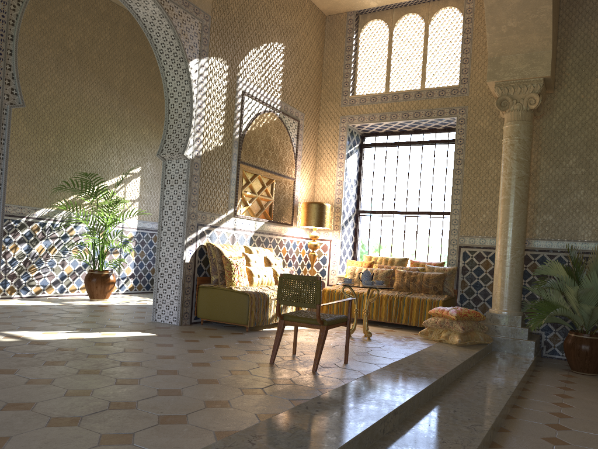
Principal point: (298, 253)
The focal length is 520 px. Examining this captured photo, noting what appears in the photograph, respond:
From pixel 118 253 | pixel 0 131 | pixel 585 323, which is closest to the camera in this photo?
pixel 0 131

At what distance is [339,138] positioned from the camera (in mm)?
13687

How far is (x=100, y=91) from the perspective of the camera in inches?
545

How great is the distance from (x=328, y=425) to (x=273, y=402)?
0.76 metres

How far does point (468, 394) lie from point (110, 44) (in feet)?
42.0

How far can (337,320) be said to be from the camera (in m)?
6.97

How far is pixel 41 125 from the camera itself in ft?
40.8

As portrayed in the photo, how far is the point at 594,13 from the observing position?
10.9 meters

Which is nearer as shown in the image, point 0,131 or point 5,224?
point 0,131

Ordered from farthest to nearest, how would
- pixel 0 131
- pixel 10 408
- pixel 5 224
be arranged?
1. pixel 5 224
2. pixel 0 131
3. pixel 10 408

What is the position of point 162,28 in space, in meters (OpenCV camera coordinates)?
(-2.43, -3.98, 9.16)

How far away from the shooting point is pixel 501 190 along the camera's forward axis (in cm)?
1087

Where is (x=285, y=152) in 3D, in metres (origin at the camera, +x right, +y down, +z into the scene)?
(-0.32, -2.46, 12.59)

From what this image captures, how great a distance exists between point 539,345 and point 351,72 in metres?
8.09

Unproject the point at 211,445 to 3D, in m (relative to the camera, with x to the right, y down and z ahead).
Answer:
(-0.65, 1.43, 3.85)

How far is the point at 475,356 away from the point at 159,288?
19.3ft

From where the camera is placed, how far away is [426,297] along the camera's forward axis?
440 inches

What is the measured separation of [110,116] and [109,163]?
1.29 meters

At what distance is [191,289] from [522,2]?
8367mm

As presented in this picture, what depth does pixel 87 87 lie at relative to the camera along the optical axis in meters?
13.5

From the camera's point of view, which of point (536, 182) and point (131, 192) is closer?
point (536, 182)

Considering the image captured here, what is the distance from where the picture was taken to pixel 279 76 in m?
12.1

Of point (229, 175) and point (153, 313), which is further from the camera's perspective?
point (229, 175)
